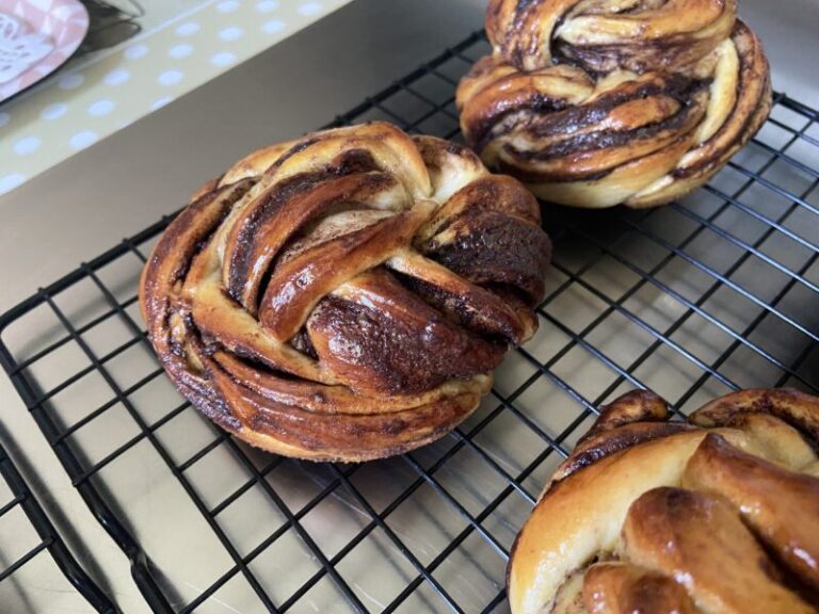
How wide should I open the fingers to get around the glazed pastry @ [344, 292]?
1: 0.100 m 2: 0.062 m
1
